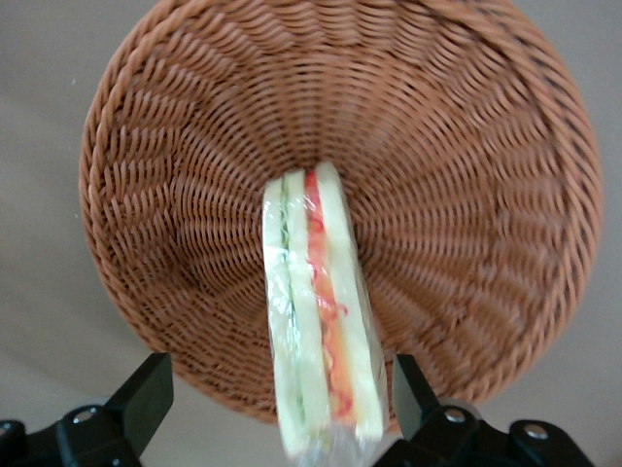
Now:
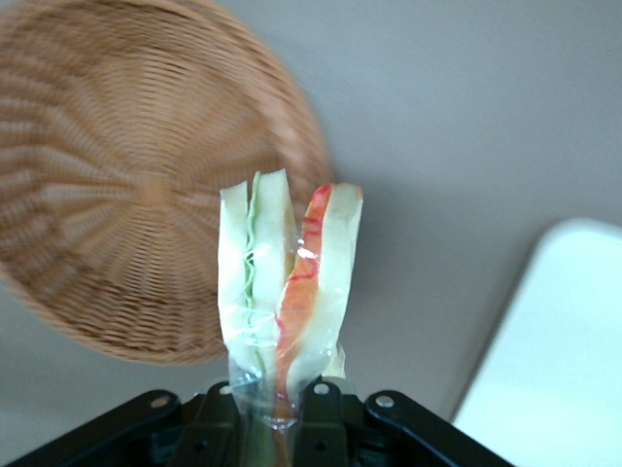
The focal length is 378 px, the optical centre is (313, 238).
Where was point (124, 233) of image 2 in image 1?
[257, 260]
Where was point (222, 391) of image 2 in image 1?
on the gripper
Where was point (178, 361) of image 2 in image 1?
hidden
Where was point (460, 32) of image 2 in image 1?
out of view
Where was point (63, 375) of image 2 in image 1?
[123, 373]
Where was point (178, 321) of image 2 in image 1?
hidden
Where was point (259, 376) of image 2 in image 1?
moved
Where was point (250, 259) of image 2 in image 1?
moved
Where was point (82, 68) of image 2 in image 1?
[285, 53]
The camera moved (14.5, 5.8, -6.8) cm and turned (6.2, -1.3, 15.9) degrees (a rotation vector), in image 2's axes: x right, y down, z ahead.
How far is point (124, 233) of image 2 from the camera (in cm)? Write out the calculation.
Same point in image 1: (257, 260)
Lens distortion: small
Without the rotation = (257, 260) rotated by (-6.2, 1.3, -15.9) degrees = (279, 314)
Disparity in x = 279 - 124 = 155 px
Pixels from centre = 279 - 313 = -34 px
Depth = (focal length * move right - pixels from centre * move ahead) / disparity = (378 * 14.5 - (-34) * (-6.8)) / 155 = (5481 - 231.2) / 155 = 5249.8 / 155 = 33.9 cm
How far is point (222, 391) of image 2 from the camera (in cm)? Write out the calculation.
Same point in image 1: it moves with the camera, so can't triangulate
Depth by eye: about 11.5 cm
